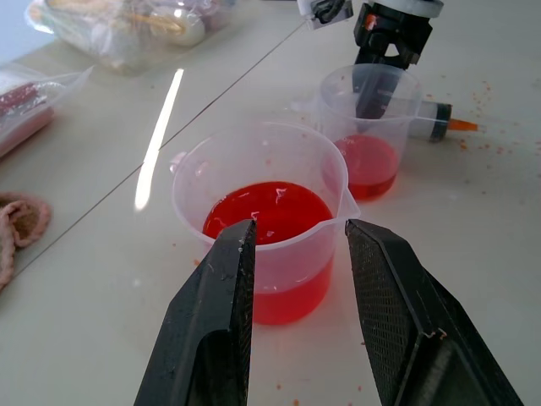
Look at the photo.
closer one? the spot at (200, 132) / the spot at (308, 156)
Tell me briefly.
Looks like the spot at (308, 156).
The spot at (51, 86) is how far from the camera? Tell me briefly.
Roughly 0.394 m from the viewpoint.
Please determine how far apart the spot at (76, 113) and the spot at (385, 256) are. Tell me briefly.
Best guess: 0.456 m.
